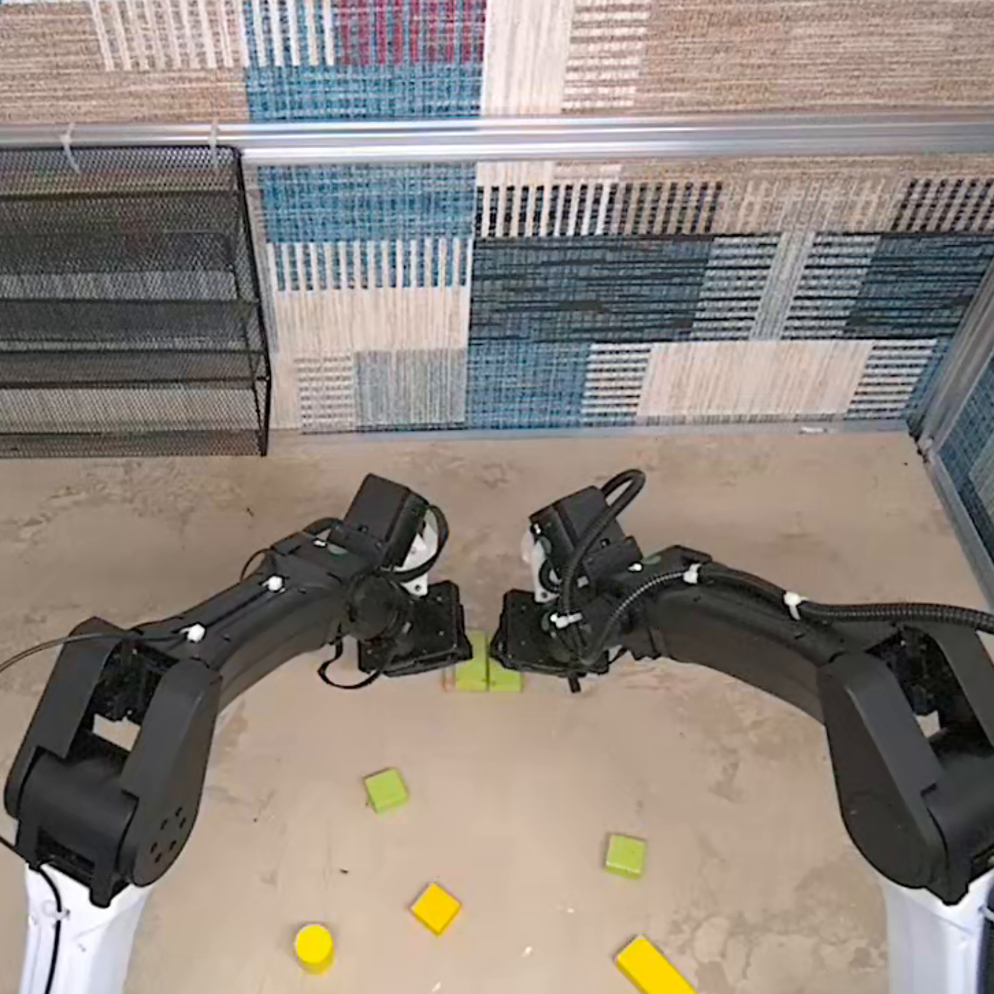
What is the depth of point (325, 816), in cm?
94.2
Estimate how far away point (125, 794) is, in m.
0.560
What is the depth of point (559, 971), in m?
0.850
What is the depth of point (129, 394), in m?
1.217
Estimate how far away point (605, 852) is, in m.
0.899
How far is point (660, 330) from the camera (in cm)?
116.7
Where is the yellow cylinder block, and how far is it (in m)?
(316, 949), 0.832 m
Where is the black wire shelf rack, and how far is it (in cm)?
(55, 306), 112.6 cm
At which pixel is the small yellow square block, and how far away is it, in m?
(436, 908), 0.872 m
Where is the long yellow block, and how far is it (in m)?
(641, 961), 0.846 m
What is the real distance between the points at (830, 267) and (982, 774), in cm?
71.3
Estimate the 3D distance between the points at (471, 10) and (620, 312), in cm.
38.0
